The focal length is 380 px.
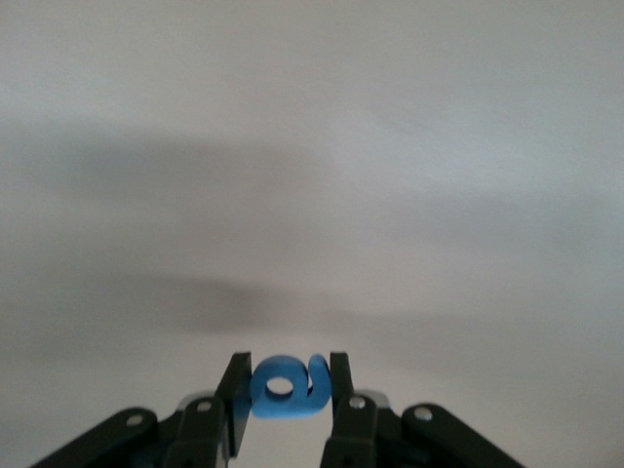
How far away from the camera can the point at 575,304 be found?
23.8 cm

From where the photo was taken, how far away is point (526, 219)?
0.23m

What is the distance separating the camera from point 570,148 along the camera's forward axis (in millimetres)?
218

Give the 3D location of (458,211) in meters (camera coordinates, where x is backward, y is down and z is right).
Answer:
(-0.223, -0.014, 0.085)

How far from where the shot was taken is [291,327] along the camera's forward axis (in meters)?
0.23

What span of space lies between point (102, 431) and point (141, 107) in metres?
0.16

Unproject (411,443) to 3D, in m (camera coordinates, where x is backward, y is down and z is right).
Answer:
(-0.103, 0.057, 0.027)

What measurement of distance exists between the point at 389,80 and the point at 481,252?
4.52 inches

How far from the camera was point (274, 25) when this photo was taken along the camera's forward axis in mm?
198

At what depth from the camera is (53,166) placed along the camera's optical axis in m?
0.21

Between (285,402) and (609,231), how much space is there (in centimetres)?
22.1

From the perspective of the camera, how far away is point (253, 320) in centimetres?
23.0

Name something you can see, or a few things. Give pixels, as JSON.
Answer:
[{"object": "blue letter", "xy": [286, 387]}]

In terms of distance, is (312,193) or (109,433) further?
(312,193)

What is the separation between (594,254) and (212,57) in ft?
0.83

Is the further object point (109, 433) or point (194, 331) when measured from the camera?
point (194, 331)

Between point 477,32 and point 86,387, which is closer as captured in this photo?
point 477,32

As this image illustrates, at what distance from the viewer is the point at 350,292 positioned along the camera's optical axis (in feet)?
0.75
